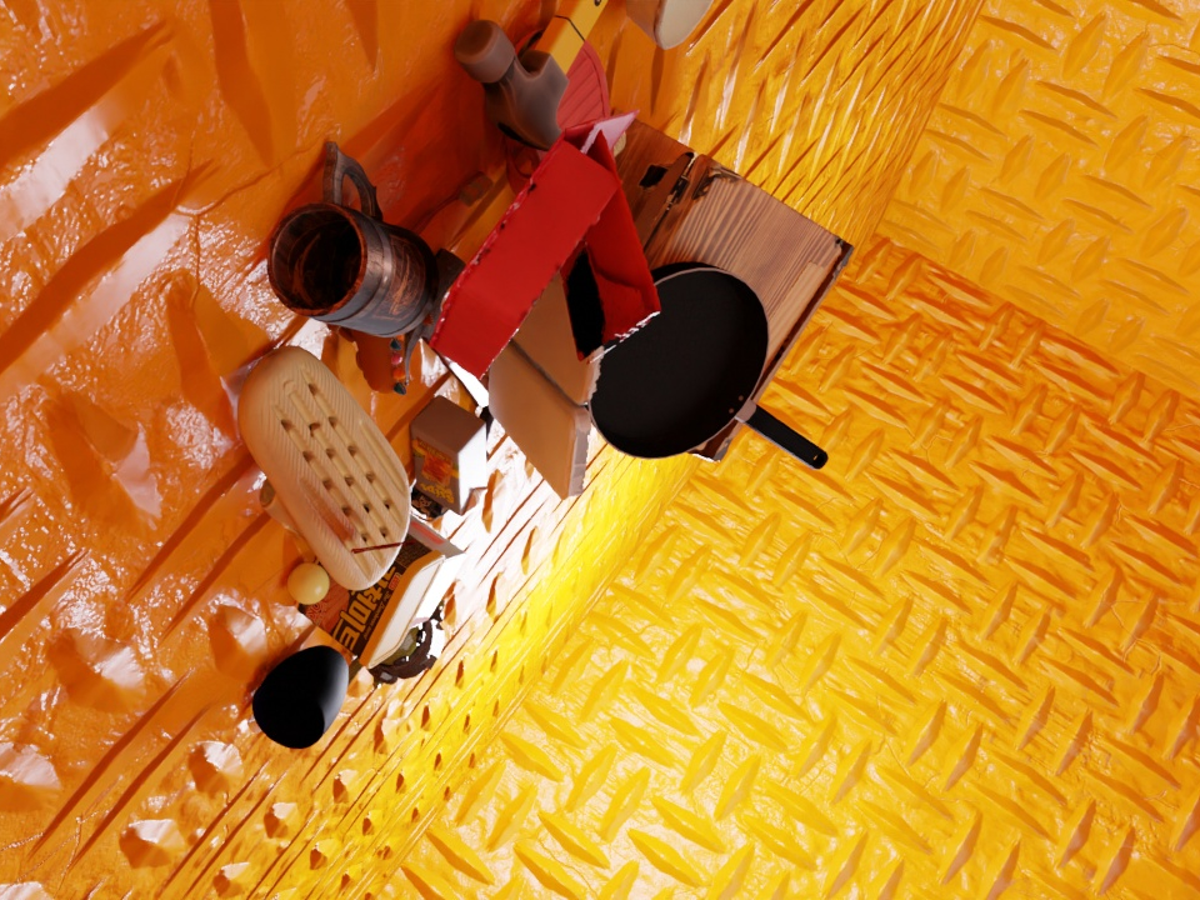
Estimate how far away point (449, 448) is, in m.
1.169
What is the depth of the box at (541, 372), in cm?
106.2
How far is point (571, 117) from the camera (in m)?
0.944
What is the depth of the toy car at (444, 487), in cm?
127.8
